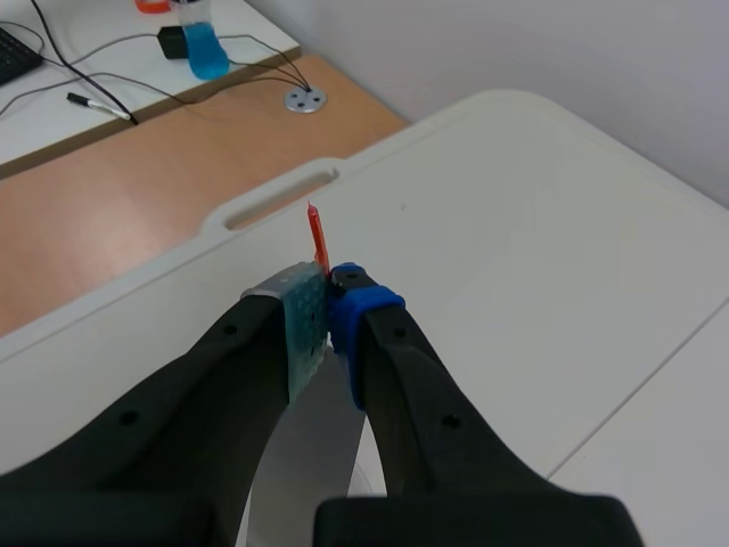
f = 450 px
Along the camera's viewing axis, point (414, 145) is 39 cm out.
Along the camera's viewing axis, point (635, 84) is 42 cm out.
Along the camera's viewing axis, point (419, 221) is 35 cm out.
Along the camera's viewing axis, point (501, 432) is 26 cm out.
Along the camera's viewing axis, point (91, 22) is 91 cm out.
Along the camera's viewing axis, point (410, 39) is 63 cm out.
